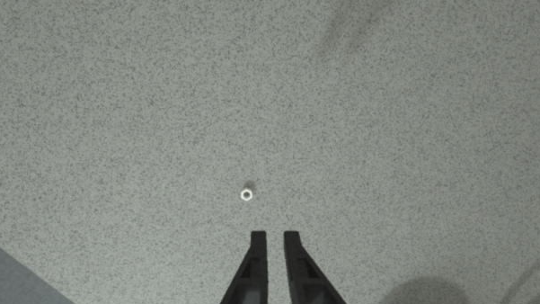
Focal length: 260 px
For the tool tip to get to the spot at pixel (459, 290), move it 0.21 m right, 0.13 m down and 0.09 m forward.
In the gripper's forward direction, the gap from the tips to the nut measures 0.08 m.
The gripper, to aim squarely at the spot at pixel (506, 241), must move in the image down.
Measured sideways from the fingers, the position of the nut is 0.02 m left.
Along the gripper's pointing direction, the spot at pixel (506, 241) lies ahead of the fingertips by 0.10 m.
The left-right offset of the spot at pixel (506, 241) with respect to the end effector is 0.25 m right.
